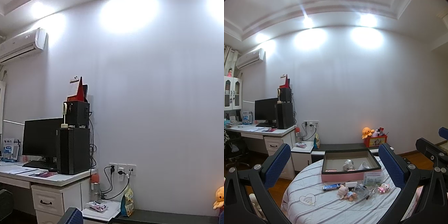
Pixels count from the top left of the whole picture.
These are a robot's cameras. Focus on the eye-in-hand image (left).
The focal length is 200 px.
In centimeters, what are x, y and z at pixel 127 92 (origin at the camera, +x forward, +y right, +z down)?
(170.4, 12.8, -16.7)

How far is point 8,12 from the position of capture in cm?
206.4

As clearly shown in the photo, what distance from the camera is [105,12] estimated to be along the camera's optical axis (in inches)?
76.72

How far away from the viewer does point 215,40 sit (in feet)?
4.861

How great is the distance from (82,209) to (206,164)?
3.381 ft

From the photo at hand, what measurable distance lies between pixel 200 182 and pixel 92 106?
3.673 feet

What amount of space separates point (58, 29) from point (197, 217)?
7.748 ft

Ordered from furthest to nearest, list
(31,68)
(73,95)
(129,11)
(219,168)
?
(31,68), (129,11), (73,95), (219,168)

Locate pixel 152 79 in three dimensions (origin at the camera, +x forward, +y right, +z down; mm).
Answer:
(1636, 327, -271)

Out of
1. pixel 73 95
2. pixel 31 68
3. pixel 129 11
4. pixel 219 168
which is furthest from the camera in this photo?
pixel 31 68

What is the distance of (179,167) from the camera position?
1.449 m

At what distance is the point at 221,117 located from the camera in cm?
138.0

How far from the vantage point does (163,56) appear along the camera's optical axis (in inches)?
64.31

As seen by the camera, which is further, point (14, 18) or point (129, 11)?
point (14, 18)

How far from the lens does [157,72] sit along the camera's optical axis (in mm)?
1631

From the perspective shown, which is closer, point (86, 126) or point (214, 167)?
point (214, 167)

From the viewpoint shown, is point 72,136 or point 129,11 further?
point 129,11

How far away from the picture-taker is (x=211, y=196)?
1318 millimetres

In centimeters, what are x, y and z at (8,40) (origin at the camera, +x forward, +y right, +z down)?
(229.0, -136.4, -98.7)

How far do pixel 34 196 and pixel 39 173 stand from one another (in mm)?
205

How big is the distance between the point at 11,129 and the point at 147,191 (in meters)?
1.765

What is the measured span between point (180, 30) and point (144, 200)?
4.883 feet

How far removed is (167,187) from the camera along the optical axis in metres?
1.463
